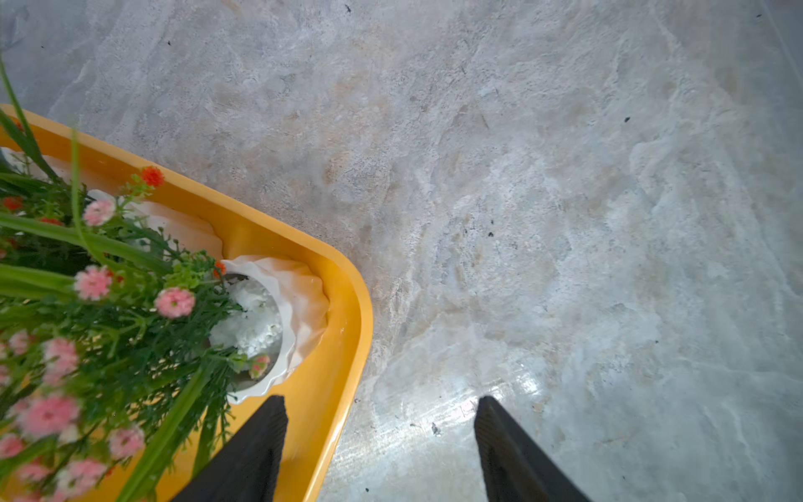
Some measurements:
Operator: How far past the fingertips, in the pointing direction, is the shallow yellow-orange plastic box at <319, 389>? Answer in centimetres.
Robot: Around 11.0 centimetres.
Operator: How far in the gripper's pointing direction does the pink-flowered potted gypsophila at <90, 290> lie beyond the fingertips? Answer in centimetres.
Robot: Around 2.3 centimetres.
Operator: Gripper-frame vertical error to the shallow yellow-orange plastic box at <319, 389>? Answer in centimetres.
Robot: 12.6 centimetres down.
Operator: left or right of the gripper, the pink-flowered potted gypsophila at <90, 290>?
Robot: Left.
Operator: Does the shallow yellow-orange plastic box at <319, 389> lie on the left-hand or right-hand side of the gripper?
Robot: Left.
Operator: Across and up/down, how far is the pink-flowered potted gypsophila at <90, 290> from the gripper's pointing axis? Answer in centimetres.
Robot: 10.9 centimetres left; 3.0 centimetres up.
